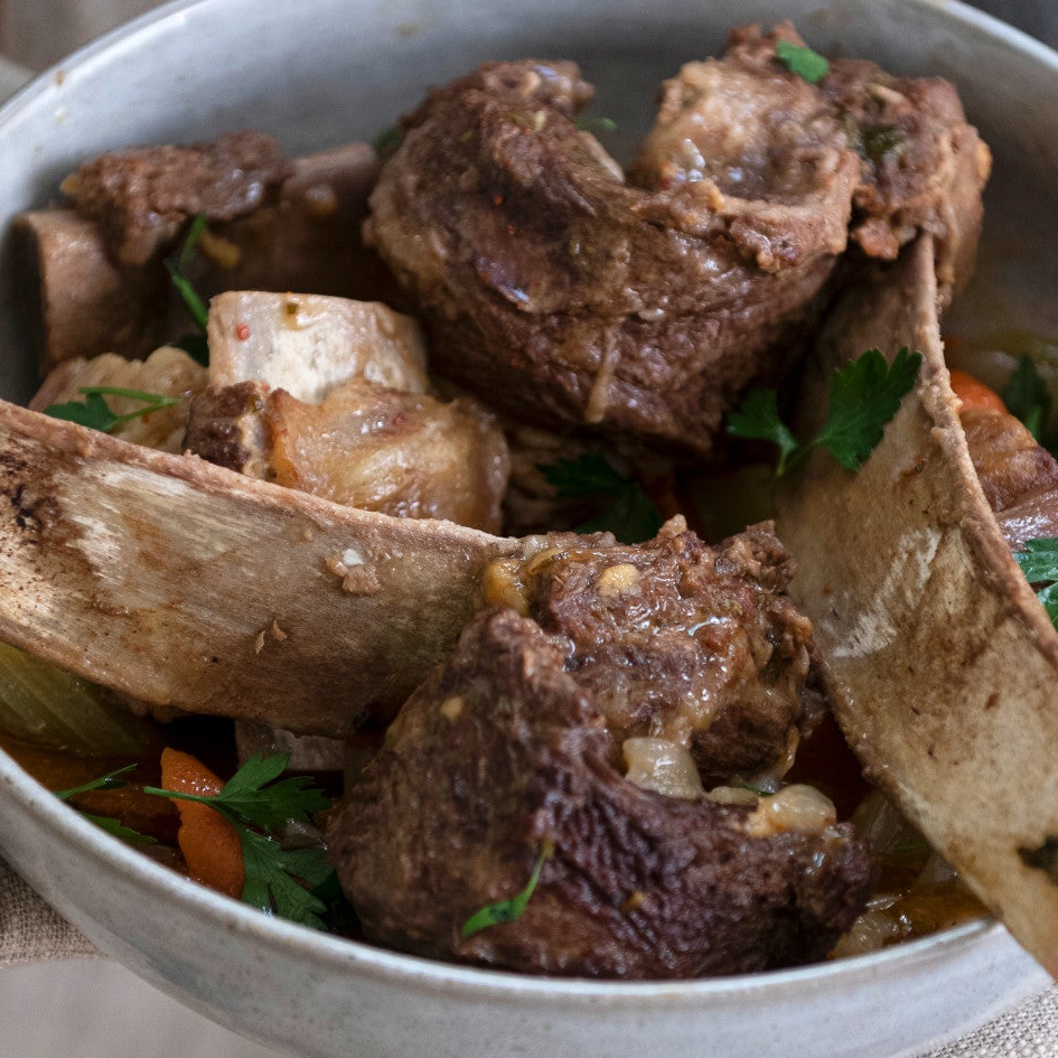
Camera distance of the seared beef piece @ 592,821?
around 377 millimeters
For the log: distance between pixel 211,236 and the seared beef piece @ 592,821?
around 148 millimeters
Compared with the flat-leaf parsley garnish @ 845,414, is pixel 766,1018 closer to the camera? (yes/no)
yes
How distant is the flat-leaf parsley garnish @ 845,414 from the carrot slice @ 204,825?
around 127 millimeters
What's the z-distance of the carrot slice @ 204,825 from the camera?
around 412 millimeters
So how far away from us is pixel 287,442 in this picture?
around 427 millimeters
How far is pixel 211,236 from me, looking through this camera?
around 468 millimeters
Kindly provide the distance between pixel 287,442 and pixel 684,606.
around 73 millimeters
